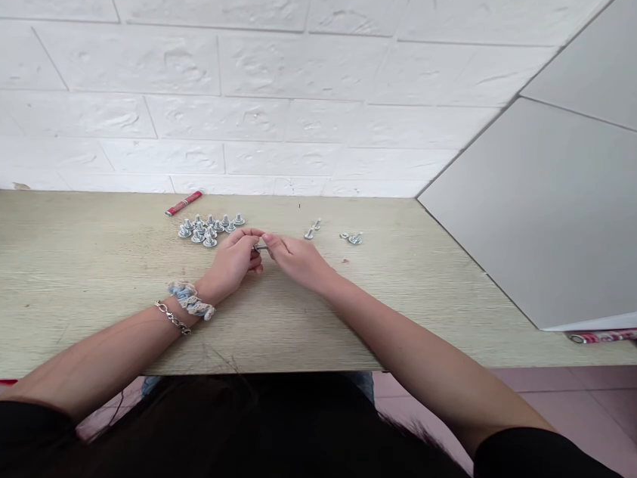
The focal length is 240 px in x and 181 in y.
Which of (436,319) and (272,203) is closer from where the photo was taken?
(436,319)

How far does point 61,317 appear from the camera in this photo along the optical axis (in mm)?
214

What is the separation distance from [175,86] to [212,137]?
0.090m

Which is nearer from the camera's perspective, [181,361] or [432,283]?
[181,361]

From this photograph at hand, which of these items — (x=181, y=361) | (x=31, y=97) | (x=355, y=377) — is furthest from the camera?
(x=355, y=377)

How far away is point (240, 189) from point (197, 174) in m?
0.090

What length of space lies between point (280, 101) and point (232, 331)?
40.7cm

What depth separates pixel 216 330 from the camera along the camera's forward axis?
10.14 inches

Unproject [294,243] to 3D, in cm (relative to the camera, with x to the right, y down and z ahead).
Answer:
(-3.1, 0.7, 30.0)

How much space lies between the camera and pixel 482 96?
0.418 m

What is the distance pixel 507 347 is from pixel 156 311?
425 mm

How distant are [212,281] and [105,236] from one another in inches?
9.82

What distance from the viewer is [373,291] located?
37.0cm

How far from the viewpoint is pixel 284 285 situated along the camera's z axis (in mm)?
335

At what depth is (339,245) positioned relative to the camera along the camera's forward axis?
43.2cm

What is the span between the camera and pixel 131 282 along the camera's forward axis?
270mm

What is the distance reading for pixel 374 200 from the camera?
1.905 ft

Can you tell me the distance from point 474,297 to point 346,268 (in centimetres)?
18.3

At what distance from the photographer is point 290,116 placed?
1.216ft

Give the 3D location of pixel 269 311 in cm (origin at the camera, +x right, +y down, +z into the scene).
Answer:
(-6.2, 12.3, 29.7)

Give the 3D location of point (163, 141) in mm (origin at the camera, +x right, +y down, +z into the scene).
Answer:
(-247, -208, 349)

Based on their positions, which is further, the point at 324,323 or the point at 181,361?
the point at 324,323

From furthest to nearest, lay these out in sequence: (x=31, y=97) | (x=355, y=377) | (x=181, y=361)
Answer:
(x=355, y=377)
(x=31, y=97)
(x=181, y=361)
